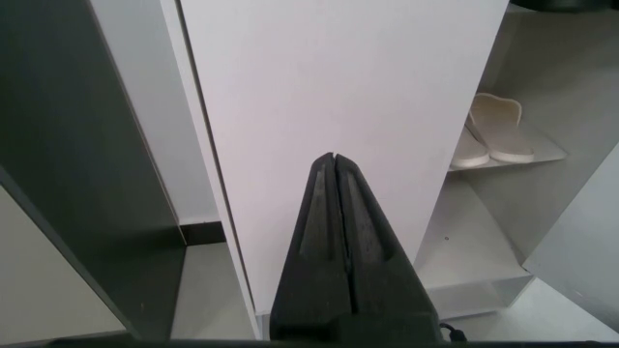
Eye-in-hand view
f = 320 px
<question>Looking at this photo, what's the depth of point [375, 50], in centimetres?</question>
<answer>24.9 centimetres</answer>
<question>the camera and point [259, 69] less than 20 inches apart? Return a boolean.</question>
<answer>true</answer>
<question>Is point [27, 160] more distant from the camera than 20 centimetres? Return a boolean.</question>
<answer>true</answer>
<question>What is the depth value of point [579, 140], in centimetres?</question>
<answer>43.9 centimetres</answer>
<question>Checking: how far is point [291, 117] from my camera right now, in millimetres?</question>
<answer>278 millimetres</answer>
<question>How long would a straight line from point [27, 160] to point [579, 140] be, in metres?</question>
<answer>0.671 metres</answer>
